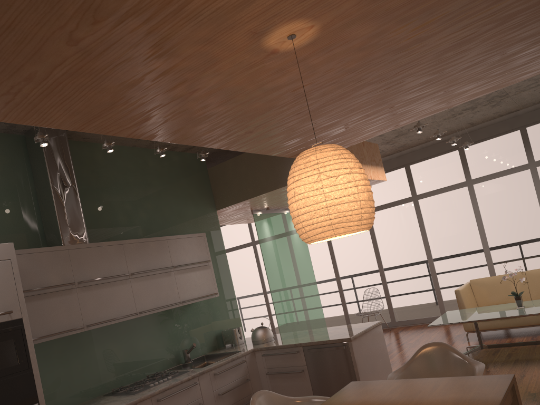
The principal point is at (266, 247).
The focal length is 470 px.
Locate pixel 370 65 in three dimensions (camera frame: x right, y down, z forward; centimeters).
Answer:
(65, -114, 292)

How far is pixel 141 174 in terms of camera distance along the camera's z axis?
528 centimetres

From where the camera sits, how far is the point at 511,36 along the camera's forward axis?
2973 millimetres

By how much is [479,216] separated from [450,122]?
6.20ft

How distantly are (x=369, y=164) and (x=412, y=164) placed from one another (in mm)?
2782

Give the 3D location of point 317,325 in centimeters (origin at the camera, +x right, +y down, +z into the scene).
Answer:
(82, 126, 760)

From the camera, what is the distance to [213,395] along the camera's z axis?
4.49 m

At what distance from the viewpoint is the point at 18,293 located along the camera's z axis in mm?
3252

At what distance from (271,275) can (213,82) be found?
14.7 ft

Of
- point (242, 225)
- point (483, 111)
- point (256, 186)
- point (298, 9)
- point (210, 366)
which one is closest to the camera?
point (298, 9)

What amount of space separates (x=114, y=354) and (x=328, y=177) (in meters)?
3.31

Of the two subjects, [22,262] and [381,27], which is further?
[22,262]

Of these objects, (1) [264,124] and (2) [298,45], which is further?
(1) [264,124]

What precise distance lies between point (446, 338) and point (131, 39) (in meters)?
6.87

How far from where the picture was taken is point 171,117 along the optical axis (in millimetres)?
3028

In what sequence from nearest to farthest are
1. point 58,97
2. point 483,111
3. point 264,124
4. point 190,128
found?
point 58,97 → point 190,128 → point 264,124 → point 483,111

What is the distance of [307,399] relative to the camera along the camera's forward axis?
3388mm

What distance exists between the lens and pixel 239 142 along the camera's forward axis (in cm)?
393

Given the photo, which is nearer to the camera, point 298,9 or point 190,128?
point 298,9

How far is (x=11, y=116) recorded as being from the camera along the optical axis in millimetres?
2502

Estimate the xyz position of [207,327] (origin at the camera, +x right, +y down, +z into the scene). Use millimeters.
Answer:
(-712, 956, 5598)

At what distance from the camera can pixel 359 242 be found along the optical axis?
9.79m

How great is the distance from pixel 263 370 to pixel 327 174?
340 cm
